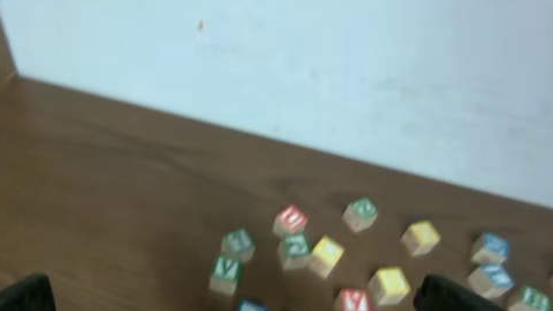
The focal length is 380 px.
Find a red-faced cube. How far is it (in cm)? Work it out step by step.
Location: (351, 302)
Edges: (335, 308), (370, 308)
Apparent span = 370 − 335 = 35 px
True span ≈ 3.7 cm
Distance from the camera = focal length × true span ÷ apparent span = 380 × 3.7 ÷ 35 = 40.2 cm
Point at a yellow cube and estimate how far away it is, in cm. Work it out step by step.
Location: (328, 251)
Edges: (313, 271), (334, 243)
Apparent span = √((334 − 313)² + (271 − 243)²) = 35 px
True span ≈ 4.3 cm
Distance from the camera = focal length × true span ÷ apparent span = 380 × 4.3 ÷ 35 = 46.7 cm
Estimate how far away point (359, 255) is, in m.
0.495
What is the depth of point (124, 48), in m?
0.607
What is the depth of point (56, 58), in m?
0.657
